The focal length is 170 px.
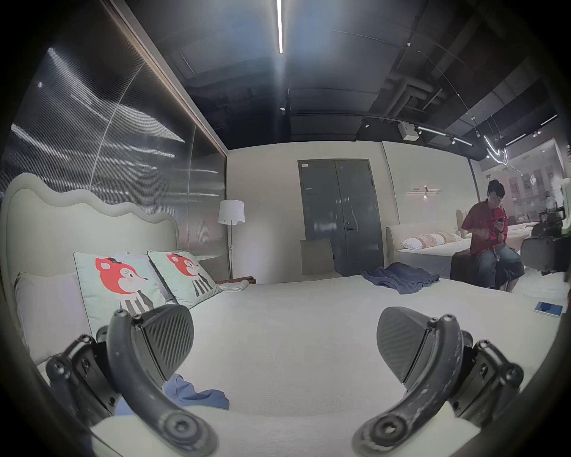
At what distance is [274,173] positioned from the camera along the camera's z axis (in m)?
3.02

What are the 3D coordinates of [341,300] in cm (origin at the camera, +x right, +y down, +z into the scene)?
(27.4, 35.4, 76.1)

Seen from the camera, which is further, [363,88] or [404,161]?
[404,161]

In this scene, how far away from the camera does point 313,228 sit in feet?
9.54

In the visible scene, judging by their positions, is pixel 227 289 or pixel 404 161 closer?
pixel 227 289

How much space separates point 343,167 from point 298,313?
2.99 m

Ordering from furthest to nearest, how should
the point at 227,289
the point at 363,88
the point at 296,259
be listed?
the point at 296,259
the point at 363,88
the point at 227,289

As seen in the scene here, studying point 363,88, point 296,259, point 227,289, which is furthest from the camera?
point 296,259

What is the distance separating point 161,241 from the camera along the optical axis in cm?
113.8

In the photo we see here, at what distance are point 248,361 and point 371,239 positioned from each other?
119.39 inches

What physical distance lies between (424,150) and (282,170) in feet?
11.85

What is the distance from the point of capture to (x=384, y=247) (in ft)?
9.34

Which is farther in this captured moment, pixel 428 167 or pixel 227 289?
pixel 428 167

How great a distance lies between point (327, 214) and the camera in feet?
9.61

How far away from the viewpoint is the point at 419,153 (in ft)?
9.70

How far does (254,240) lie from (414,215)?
3.22 metres

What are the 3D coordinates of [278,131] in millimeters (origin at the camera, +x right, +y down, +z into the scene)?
(-156, -2015, 3119)

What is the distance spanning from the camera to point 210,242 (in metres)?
2.26

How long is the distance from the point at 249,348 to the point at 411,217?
3626mm

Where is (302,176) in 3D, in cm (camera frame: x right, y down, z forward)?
(30.8, -95.9, 300.2)

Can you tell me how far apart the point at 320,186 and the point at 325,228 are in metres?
0.78

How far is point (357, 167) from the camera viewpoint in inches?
117.91

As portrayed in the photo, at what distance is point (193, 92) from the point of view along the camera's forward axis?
216.9 centimetres
